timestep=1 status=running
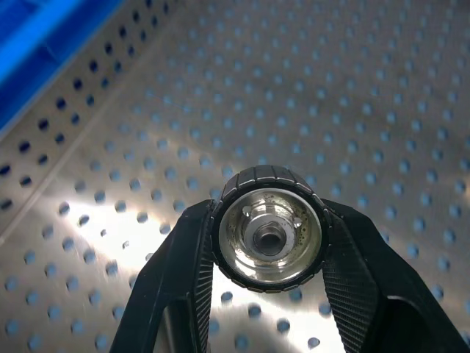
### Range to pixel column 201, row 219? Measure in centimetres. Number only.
8.2

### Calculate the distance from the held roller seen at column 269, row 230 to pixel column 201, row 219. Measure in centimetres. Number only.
2.0

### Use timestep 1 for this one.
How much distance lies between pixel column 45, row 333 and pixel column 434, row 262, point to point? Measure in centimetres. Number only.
23.7

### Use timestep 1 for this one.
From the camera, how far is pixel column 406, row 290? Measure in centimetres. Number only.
5.8

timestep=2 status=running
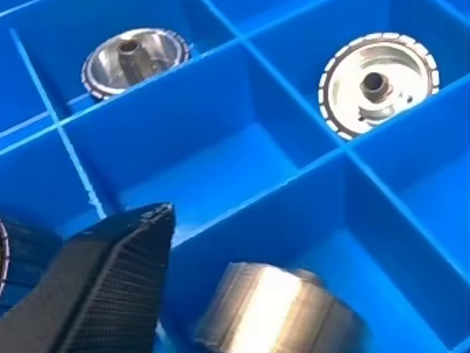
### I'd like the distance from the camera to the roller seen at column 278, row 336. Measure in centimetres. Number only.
11.6

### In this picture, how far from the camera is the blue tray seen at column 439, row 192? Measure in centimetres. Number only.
16.1

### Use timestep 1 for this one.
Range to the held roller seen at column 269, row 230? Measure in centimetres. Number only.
8.3

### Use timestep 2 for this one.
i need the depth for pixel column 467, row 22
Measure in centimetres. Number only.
15.4

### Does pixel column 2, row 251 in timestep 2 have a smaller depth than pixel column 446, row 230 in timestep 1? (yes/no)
Yes.

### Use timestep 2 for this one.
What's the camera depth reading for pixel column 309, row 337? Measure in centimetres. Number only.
11.6

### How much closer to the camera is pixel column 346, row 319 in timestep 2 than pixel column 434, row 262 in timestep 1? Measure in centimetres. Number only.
5.6

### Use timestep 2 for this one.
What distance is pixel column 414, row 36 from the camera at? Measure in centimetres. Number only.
17.4

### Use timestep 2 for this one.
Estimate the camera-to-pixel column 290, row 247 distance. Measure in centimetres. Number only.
14.9

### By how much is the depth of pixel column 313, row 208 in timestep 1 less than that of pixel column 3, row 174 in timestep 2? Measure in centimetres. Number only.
6.9

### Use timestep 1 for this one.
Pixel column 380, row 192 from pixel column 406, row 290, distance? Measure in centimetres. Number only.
15.4

